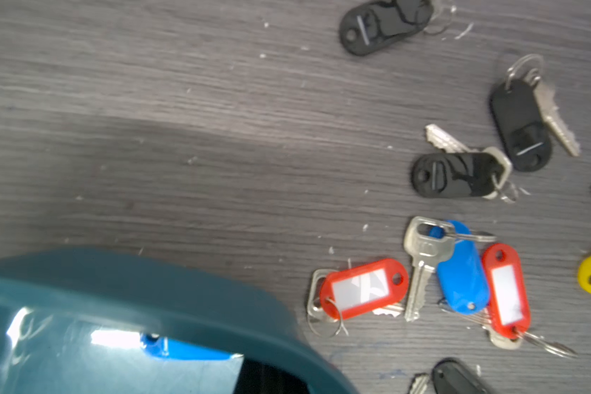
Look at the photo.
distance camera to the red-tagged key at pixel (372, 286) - 121 mm.
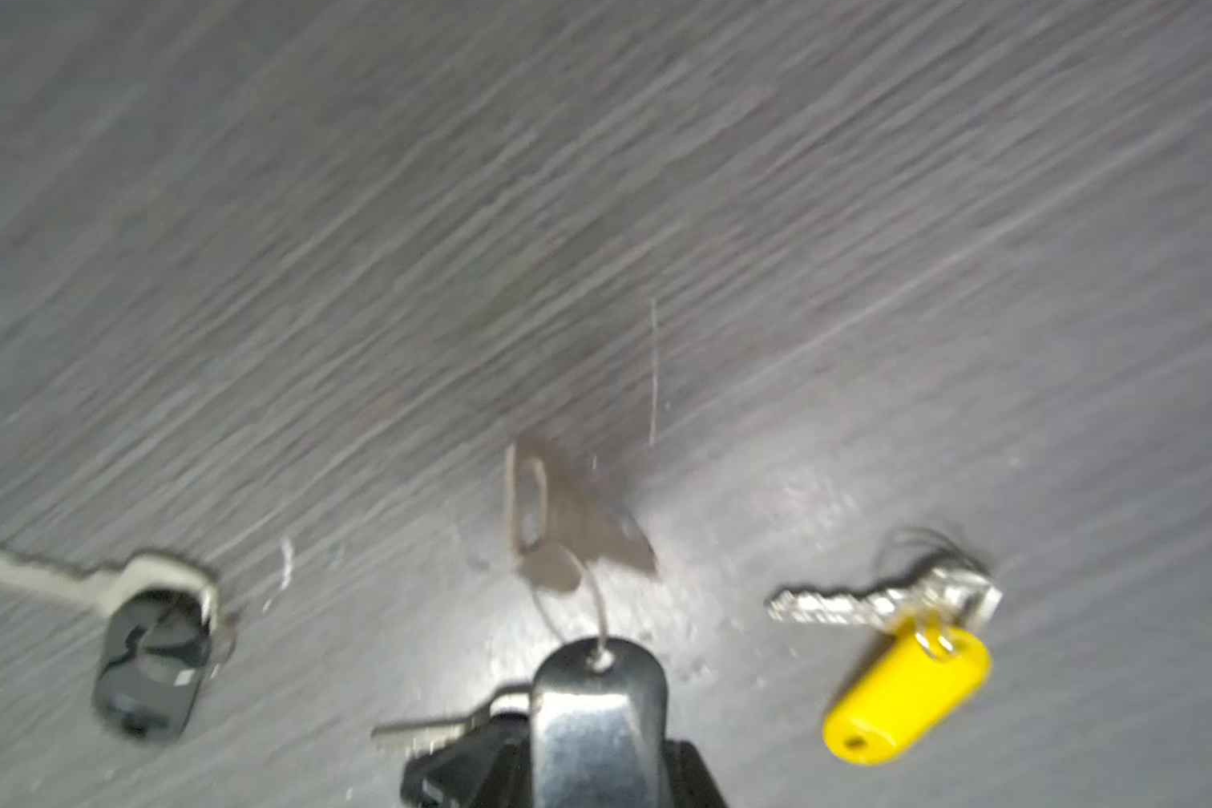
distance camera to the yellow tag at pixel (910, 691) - 136 mm.
